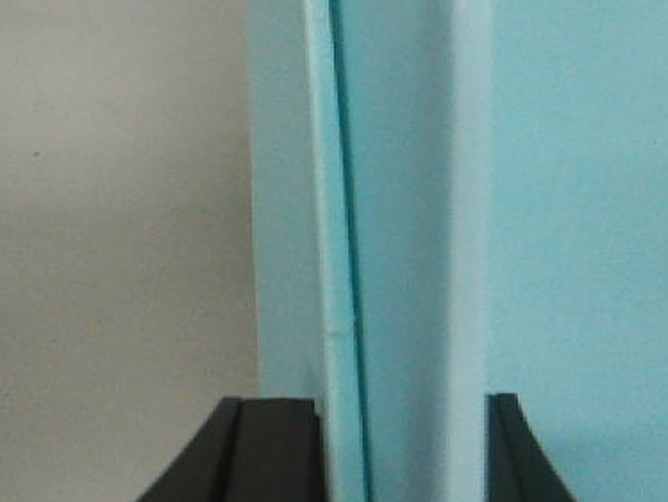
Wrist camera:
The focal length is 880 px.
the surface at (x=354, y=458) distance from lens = 98 millimeters.
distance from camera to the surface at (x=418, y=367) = 81 millimeters.
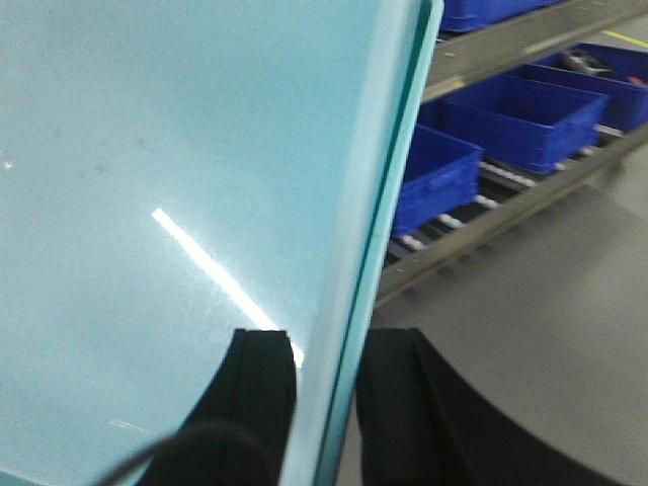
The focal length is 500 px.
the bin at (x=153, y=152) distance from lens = 178 millimeters.
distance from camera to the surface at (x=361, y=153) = 125 millimeters.
